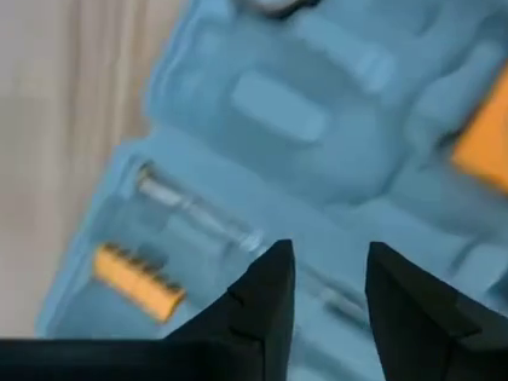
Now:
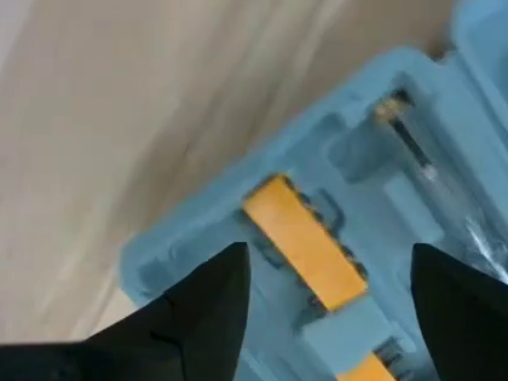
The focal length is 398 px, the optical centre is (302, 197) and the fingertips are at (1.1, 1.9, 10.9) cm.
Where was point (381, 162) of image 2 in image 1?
[163, 212]
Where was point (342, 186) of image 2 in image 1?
[153, 237]
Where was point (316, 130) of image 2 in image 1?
[105, 210]
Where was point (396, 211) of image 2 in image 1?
[185, 240]
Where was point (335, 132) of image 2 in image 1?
[123, 205]
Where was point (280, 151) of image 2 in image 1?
[90, 232]
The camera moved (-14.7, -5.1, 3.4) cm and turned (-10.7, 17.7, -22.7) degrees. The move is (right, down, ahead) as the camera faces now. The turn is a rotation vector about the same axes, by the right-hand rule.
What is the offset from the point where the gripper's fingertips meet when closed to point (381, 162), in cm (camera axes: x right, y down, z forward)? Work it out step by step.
In image 1: (163, 212)
Lens distortion: small
Without the rotation = (163, 212) rotated by (10.7, -17.7, 22.7) degrees = (22, 40)
Shift in x = 22 - 381 = -359 px
Pixels from centre = 22 - 302 = -280 px
Depth = (focal length * move right - pixels from centre * move ahead) / shift = (398 * (-14.7) - (-280) * 3.4) / (-359) = (-5850.6 - (-952)) / (-359) = -4898.6 / (-359) = 13.6 cm
Right of the camera = (x - centre x) * depth / focal length = (381 - 302) * 13.6 / 398 = 2.7 cm
Down from the camera = (y - centre y) * depth / focal length = (162 - 197) * 13.6 / 398 = -1.2 cm
Offset = (right, down, depth) - fingertips = (2.7, -1.2, 13.6) - (1.1, 1.9, 10.9) = (1.6, -3.1, 2.7) cm
Would the fingertips close on that exact spot? no
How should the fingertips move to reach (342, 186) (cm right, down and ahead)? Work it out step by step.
In image 1: (153, 237)
Lens distortion: small
Without the rotation = (153, 237) rotated by (10.7, -17.7, 22.7) degrees = (-1, 63)
Shift in x = -1 - 342 = -343 px
Pixels from centre = -1 - 302 = -303 px
Depth = (focal length * move right - pixels from centre * move ahead) / shift = (398 * (-14.7) - (-303) * 3.4) / (-343) = (-5850.6 - (-1030.2)) / (-343) = -4820.4 / (-343) = 14.1 cm
Right of the camera = (x - centre x) * depth / focal length = (342 - 302) * 14.1 / 398 = 1.4 cm
Down from the camera = (y - centre y) * depth / focal length = (186 - 197) * 14.1 / 398 = -0.4 cm
Offset = (right, down, depth) - fingertips = (1.4, -0.4, 14.1) - (1.1, 1.9, 10.9) = (0.3, -2.3, 3.2) cm
Would the fingertips close on that exact spot? no
